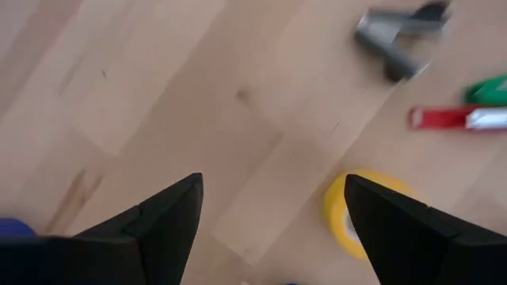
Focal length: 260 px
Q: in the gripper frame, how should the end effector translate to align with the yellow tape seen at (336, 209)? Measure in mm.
Just 54 millimetres right and 62 millimetres down.
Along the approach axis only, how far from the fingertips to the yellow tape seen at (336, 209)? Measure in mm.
Approx. 72 millimetres.
